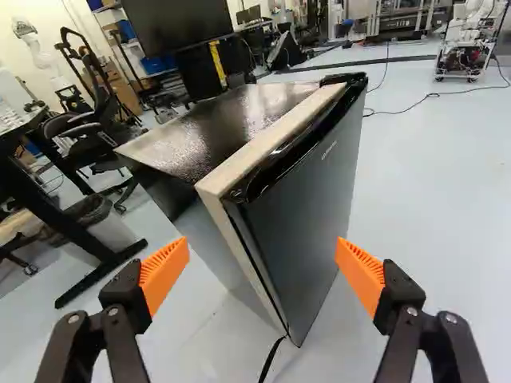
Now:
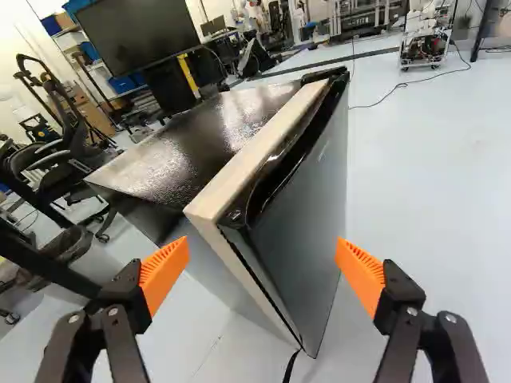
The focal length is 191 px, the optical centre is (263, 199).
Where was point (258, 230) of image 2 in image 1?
[254, 210]
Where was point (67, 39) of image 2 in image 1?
[107, 16]
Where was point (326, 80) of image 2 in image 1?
[344, 83]
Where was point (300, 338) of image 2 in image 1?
[287, 326]
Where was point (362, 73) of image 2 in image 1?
[394, 78]
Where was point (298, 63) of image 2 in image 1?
[329, 60]
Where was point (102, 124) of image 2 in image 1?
[131, 102]
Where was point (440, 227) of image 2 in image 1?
[446, 244]
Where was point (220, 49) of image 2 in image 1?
[252, 39]
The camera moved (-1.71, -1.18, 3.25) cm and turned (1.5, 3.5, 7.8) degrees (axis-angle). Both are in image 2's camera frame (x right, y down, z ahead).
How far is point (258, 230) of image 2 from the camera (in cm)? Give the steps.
Match in image 1: (254, 210)
Lens distortion: small
Corrected for the turn = (254, 210) rotated by (-1.5, -3.5, -7.8) degrees = (244, 217)
Disparity in x = 244 − 258 = -14 px
Pixels from centre = 244 − 263 = -19 px
Depth = (focal length × move right − pixels from centre × move ahead) / disparity = (191 × (-1.71) − (-19) × 3.25) / (-14) = (-326.61 − (-61.75)) / (-14) = -264.86 / (-14) = 18.9 cm
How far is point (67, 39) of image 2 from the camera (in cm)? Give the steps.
Match in image 1: (107, 16)
Lens distortion: too large to triangulate
Depth ≈ 251.7 cm
